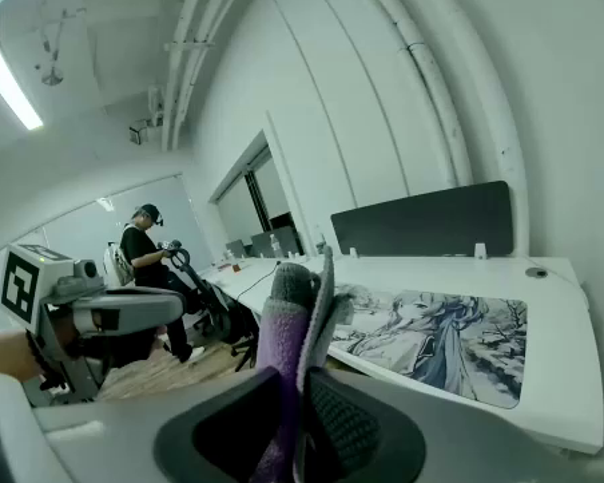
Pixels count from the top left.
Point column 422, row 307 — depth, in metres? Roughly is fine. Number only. 0.5
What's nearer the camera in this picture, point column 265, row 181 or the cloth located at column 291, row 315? cloth located at column 291, row 315
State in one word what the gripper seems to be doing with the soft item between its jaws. Gripping
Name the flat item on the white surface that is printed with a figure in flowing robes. A large desk mat
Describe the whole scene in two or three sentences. A gripper holds a purple and grey fabric item in front of a long white desk with a dark divider and an illustrated mat. In the background, a person in a cap and dark clothes stands near some chairs, looking down at something in their hands. The room has white walls, exposed pipes and a bright ceiling light.
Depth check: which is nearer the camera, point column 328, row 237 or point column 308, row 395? point column 308, row 395
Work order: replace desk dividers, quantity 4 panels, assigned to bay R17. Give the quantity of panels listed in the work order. The work order lists 4 panels.
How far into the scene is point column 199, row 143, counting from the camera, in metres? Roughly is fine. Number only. 2.7
